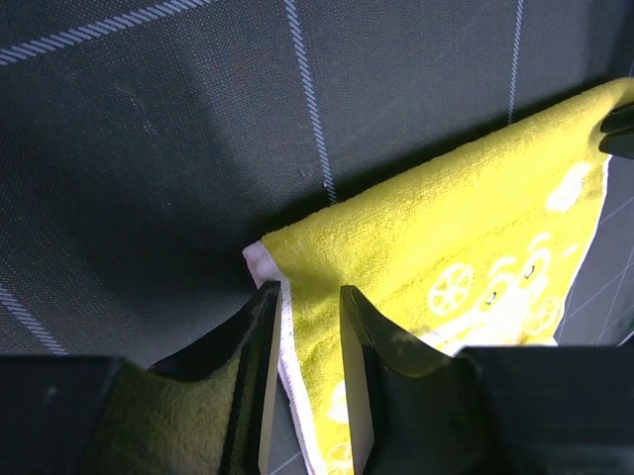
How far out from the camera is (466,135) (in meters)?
0.173

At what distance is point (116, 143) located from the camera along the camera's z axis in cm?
10.1

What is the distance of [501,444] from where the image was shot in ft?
0.097

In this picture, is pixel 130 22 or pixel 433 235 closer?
pixel 130 22

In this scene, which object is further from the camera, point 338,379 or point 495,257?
point 495,257

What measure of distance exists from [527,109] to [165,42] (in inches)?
6.63

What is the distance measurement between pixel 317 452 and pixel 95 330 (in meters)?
0.146

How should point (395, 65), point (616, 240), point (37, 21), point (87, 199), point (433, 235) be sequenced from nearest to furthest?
point (37, 21)
point (87, 199)
point (395, 65)
point (433, 235)
point (616, 240)

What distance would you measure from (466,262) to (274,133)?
130mm

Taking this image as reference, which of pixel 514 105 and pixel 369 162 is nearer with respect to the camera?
pixel 369 162

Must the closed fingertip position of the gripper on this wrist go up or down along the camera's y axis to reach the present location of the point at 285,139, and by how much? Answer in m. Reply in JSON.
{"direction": "up", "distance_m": 0.051}

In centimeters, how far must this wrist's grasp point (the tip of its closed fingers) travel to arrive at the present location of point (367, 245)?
2.7

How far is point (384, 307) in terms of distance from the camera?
183mm

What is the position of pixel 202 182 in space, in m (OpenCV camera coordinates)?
(-0.035, -0.017, 0.118)

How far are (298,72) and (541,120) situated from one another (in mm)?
132

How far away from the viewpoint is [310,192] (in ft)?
0.462

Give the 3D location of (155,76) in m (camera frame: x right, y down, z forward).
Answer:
(-0.042, -0.042, 0.099)

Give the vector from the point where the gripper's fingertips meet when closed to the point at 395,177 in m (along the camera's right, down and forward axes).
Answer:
(0.035, -0.043, 0.007)

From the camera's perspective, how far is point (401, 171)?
161mm

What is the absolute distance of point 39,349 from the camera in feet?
0.372

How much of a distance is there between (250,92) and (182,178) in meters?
0.032

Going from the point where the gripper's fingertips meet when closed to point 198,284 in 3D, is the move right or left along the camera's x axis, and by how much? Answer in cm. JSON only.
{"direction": "left", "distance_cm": 3.7}

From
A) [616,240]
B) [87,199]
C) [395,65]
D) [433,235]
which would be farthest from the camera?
[616,240]

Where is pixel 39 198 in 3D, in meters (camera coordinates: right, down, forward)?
(-0.070, -0.010, 0.097)

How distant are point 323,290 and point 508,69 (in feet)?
0.412

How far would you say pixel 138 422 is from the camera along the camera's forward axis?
0.116 feet

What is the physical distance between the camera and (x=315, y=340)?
0.163 m
